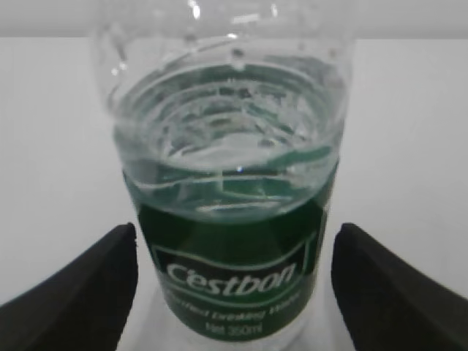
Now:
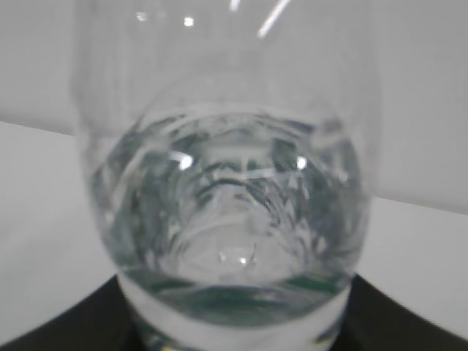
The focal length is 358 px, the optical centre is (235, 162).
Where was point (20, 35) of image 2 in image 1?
out of view
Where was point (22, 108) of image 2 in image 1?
out of view
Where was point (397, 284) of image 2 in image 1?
[405, 132]
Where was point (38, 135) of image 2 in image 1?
out of view
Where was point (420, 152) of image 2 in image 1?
out of view
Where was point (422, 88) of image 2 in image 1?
out of view
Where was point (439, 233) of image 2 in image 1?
[450, 62]
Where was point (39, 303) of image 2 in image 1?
out of view
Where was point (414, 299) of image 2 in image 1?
[435, 147]
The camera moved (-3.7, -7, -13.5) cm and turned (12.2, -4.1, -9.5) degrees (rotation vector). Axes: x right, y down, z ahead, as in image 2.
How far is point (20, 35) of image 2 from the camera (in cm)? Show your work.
Match in image 1: out of view, so can't triangulate
Estimated depth ≈ 53.3 cm
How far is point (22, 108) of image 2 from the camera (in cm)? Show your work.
Match in image 1: out of view, so can't triangulate
Estimated depth ≈ 59.8 cm
